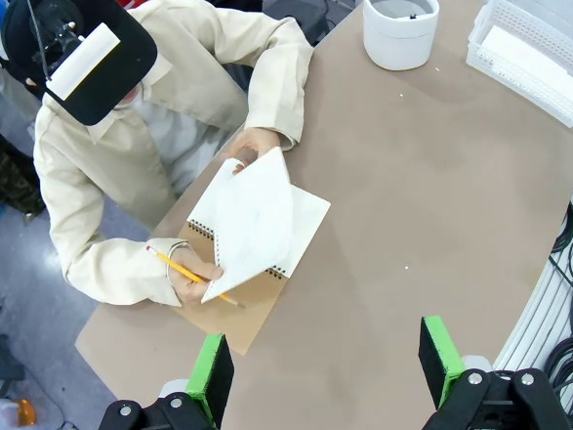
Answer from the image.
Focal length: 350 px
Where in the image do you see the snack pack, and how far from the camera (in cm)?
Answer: not in frame
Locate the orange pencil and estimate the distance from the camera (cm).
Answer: column 187, row 272, 49.9 centimetres
